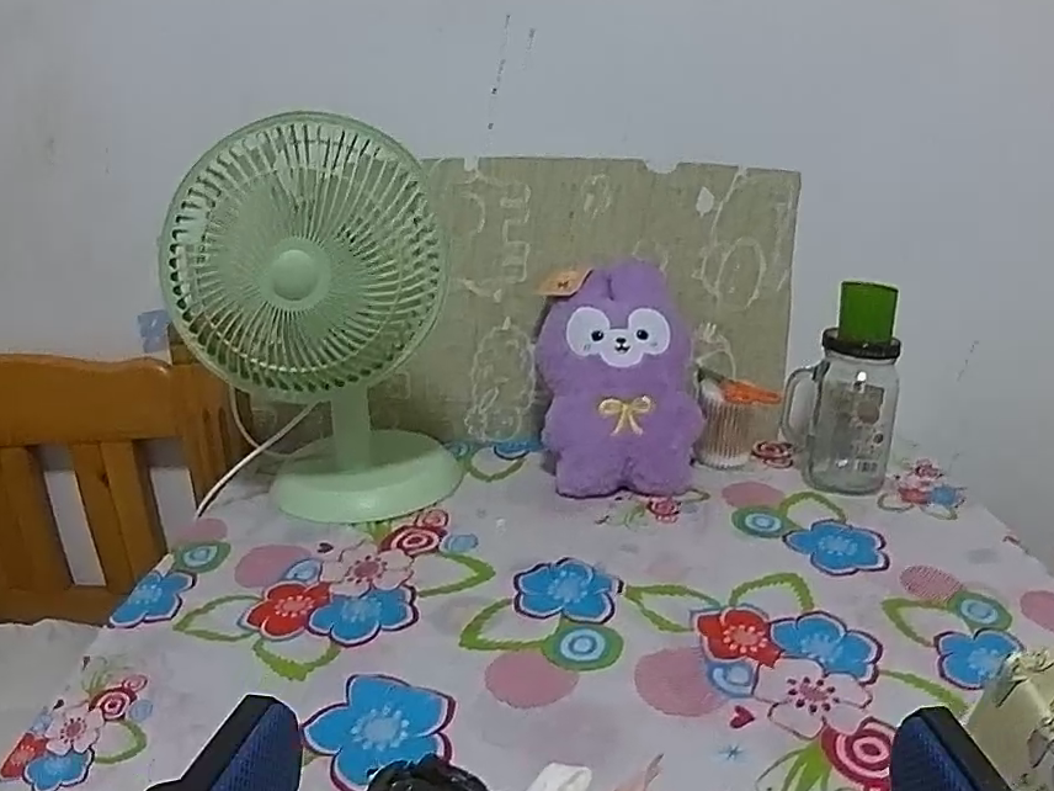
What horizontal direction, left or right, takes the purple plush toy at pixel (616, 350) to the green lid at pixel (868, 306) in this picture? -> right
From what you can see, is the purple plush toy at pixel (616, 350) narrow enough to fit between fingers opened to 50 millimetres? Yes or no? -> no
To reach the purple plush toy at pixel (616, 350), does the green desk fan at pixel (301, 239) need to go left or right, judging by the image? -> right
